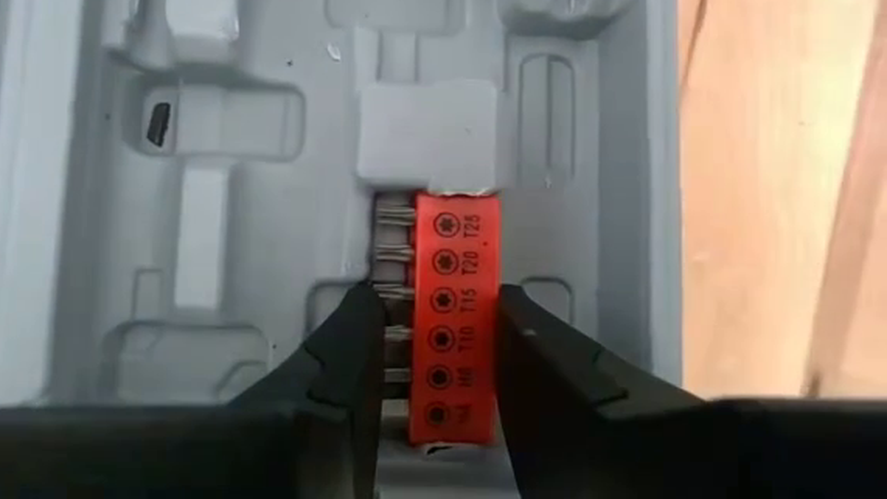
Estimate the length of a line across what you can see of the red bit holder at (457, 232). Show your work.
True size ~ 4.5 cm
Opposite edges: (451, 441), (459, 196)
Size in pixels = sqrt((459 - 451)**2 + (441 - 196)**2) = 245 px
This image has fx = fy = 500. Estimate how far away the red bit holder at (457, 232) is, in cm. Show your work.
Distance = focal length * true size / size in pixels = 500 * 4.5 / 245 = 9.2 cm
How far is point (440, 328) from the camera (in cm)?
9.1
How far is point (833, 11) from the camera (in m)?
0.119
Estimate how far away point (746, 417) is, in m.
0.037
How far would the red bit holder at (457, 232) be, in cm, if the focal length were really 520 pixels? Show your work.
Distance = focal length * true size / size in pixels = 520 * 4.5 / 245 = 9.6 cm
